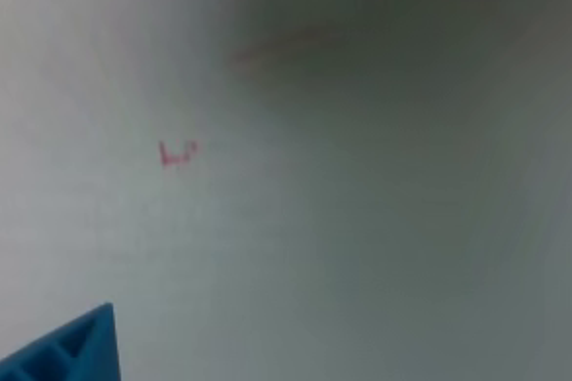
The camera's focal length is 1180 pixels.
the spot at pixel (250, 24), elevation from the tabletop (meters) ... 0.000
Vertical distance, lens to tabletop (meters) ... 0.333
